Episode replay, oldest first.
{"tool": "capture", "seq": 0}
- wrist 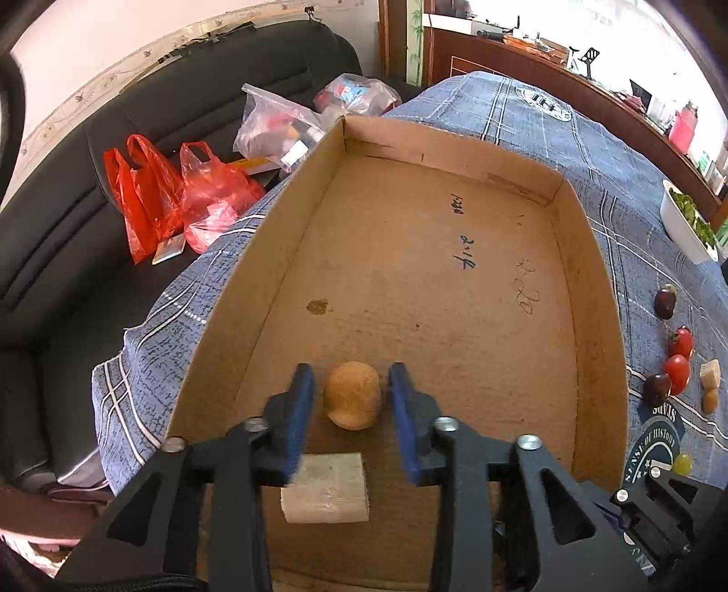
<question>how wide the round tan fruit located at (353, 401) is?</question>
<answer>2.4 centimeters</answer>
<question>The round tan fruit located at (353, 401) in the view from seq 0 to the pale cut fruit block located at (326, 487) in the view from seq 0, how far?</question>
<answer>3.5 centimeters</answer>
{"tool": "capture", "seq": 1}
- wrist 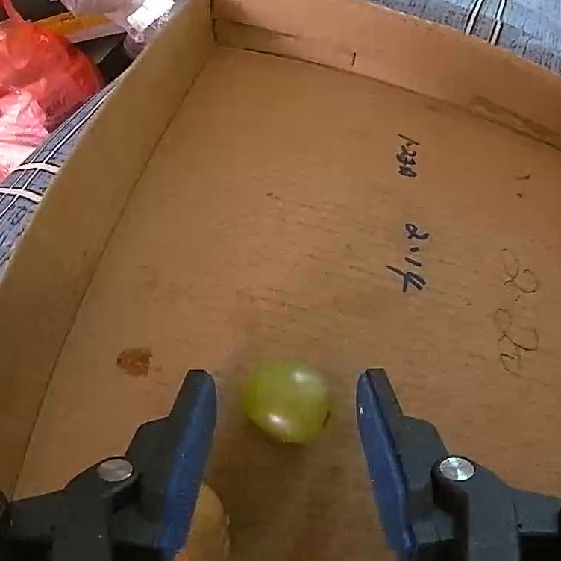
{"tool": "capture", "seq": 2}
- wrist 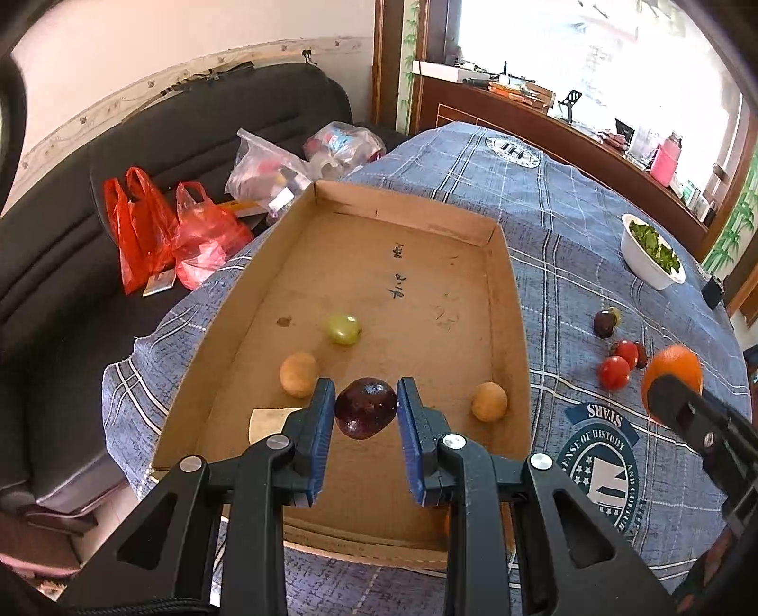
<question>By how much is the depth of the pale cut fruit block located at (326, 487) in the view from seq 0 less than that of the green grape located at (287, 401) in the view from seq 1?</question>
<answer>3.4 centimeters</answer>
